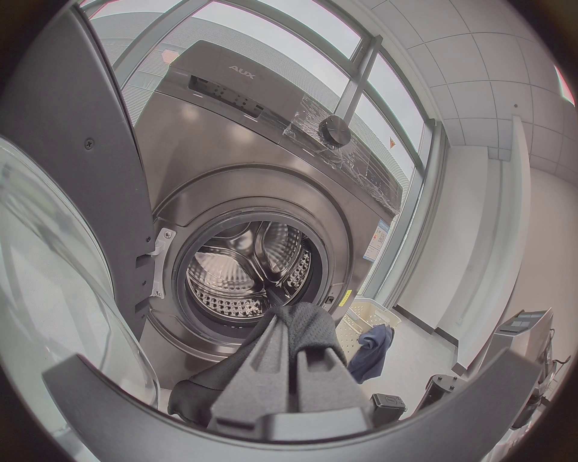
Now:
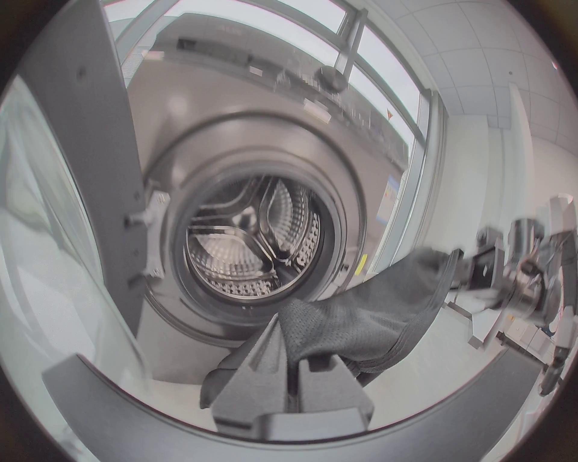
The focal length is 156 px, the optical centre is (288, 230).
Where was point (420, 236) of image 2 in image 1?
[412, 263]
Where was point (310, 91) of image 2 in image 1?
[313, 145]
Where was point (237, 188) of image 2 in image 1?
hidden
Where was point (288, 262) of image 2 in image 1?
[279, 283]
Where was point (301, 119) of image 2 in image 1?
[301, 172]
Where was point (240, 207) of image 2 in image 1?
[238, 231]
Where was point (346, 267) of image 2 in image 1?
[331, 299]
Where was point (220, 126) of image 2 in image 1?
[226, 175]
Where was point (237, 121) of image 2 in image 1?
[242, 171]
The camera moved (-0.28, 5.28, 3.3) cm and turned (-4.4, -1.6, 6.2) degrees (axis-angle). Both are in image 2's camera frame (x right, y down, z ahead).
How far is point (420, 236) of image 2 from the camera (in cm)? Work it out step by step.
Match in image 1: (412, 263)
Lens distortion: too large to triangulate
Depth by eye ≈ 166.3 cm
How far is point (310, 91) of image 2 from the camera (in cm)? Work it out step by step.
Match in image 1: (313, 145)
Lens distortion: too large to triangulate
Depth by eye ≈ 19.4 cm
